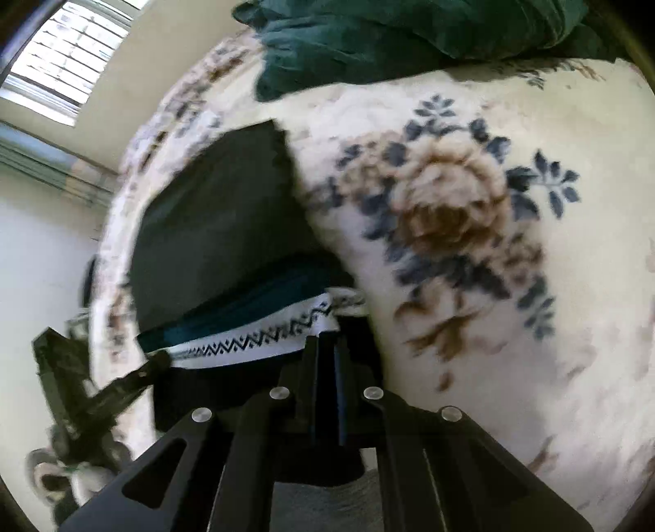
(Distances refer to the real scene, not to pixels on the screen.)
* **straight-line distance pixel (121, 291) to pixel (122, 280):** 2.6 centimetres
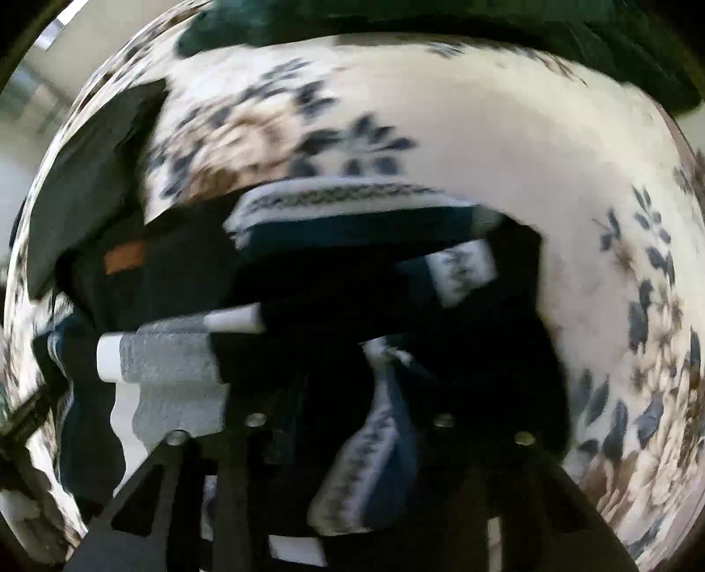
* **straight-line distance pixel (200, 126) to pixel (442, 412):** 27.0 centimetres
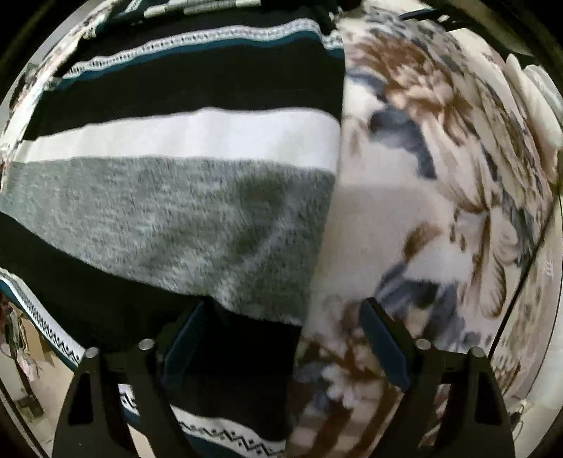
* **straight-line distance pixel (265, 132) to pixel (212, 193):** 4.5 centimetres
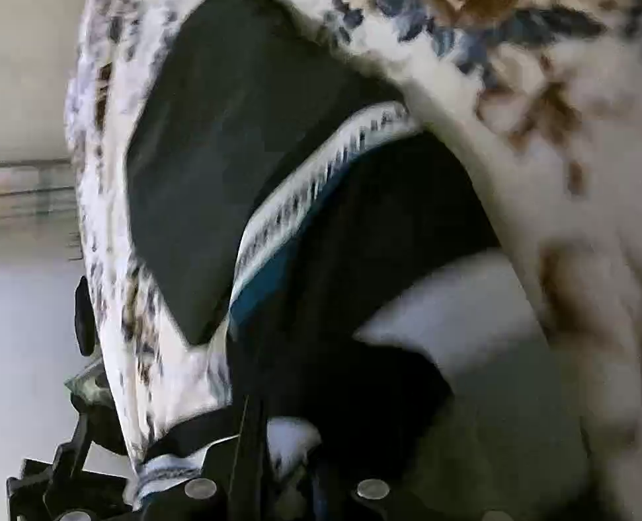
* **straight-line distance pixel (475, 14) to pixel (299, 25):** 13.6 centimetres
